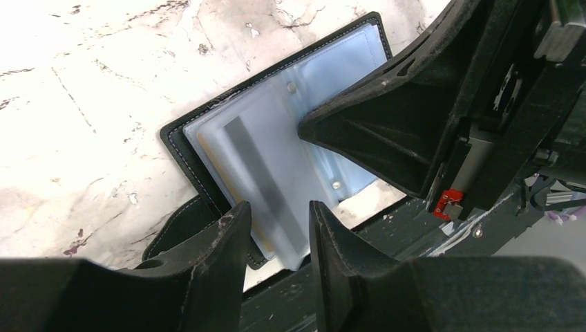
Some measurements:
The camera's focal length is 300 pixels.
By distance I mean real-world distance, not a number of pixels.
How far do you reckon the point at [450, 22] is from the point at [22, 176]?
18.1 cm

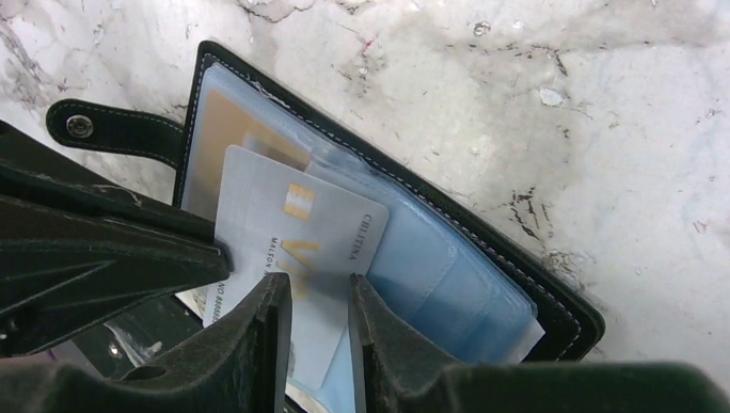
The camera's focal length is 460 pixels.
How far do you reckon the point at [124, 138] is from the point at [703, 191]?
19.9 cm

